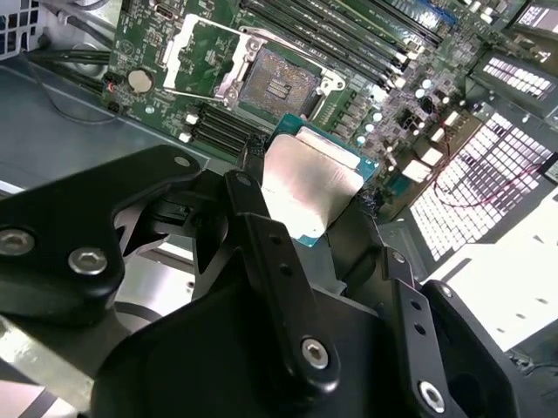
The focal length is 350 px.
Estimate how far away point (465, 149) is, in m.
0.30
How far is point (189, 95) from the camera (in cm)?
31.5
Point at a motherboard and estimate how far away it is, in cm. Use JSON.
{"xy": [207, 71], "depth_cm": 30.5}
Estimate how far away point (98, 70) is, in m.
0.32
